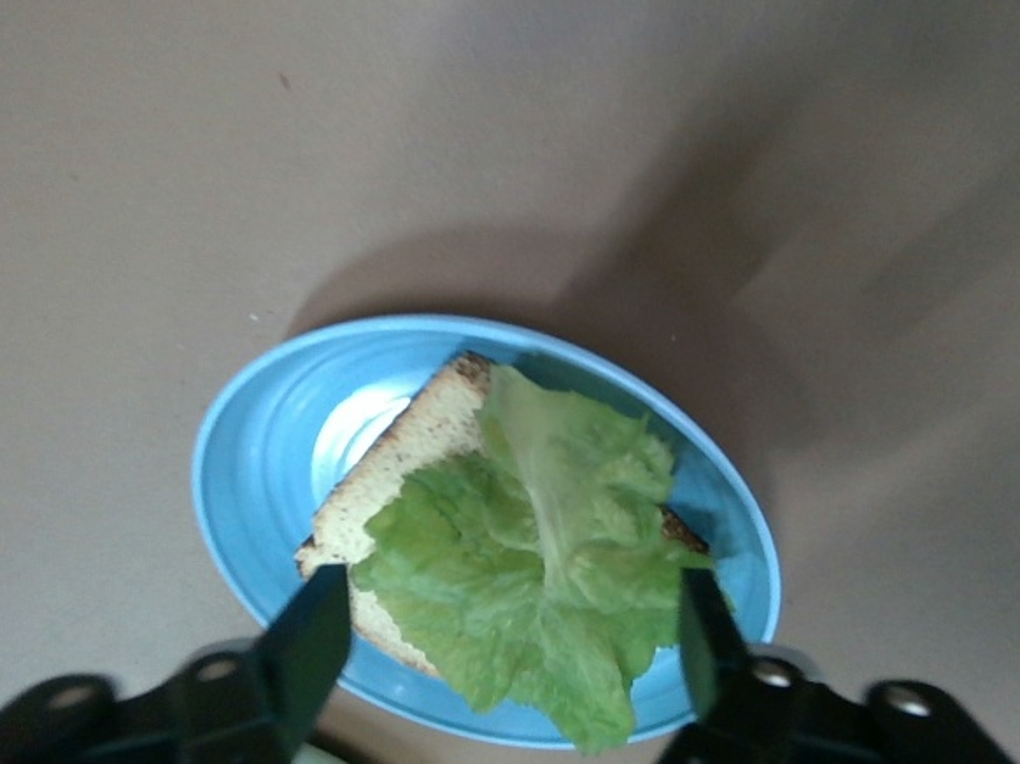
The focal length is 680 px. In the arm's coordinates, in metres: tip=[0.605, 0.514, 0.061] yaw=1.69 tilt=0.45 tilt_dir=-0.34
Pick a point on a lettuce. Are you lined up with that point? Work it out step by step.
Lettuce: pixel (545, 556)
Going straight down, the gripper lands at: (544, 517)
Offset right in the picture: about -0.001 m
Offset up in the picture: about -0.017 m
Picture right, in the arm's axes = (cos(yaw), sin(yaw)) = (cos(1.69), sin(1.69)) = (-0.119, 0.993)
Picture up, in the arm's axes = (-sin(yaw), cos(yaw)) = (-0.993, -0.119)
Move = offset right * picture right + offset up * picture up = -0.001 * (-0.119, 0.993) + (-0.017) * (-0.993, -0.119) = (0.017, 0.001) m
Target = tip + move = (0.605, 0.514) + (0.017, 0.001) = (0.622, 0.515) m
Distance to move = sqrt(0.017^2 + 0.001^2) = 0.017 m
Lined up (within 0.02 m)? 0.017 < 0.02, so yes
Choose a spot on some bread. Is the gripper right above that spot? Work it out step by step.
Bread: pixel (412, 458)
Going straight down, the gripper lands at: (544, 517)
Offset right in the picture: about -0.049 m
Offset up in the picture: about -0.004 m
Picture right, in the arm's axes = (cos(yaw), sin(yaw)) = (cos(1.69), sin(1.69)) = (-0.119, 0.993)
Picture up, in the arm's axes = (-sin(yaw), cos(yaw)) = (-0.993, -0.119)
Move = offset right * picture right + offset up * picture up = -0.049 * (-0.119, 0.993) + (-0.004) * (-0.993, -0.119) = (0.010, -0.048) m
Target = tip + move = (0.605, 0.514) + (0.010, -0.048) = (0.615, 0.466) m
Distance to move = sqrt(0.010^2 + (-0.048)^2) = 0.049 m
Lined up (within 0.02 m)? 0.049 >= 0.02, so no
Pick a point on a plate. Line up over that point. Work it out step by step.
Plate: pixel (247, 451)
Going straight down, the gripper lands at: (544, 517)
Offset right in the picture: about -0.109 m
Offset up in the picture: about -0.011 m (as if seen from straight overhead; perspective puts the point's pixel above the landing spot)
Picture right, in the arm's axes = (cos(yaw), sin(yaw)) = (cos(1.69), sin(1.69)) = (-0.119, 0.993)
Picture up, in the arm's axes = (-sin(yaw), cos(yaw)) = (-0.993, -0.119)
Move = offset right * picture right + offset up * picture up = -0.109 * (-0.119, 0.993) + (-0.011) * (-0.993, -0.119) = (0.024, -0.107) m
Target = tip + move = (0.605, 0.514) + (0.024, -0.107) = (0.629, 0.407) m
Distance to move = sqrt(0.024^2 + (-0.107)^2) = 0.110 m
Lined up before moving (within 0.02 m)? 0.110 >= 0.02, so no
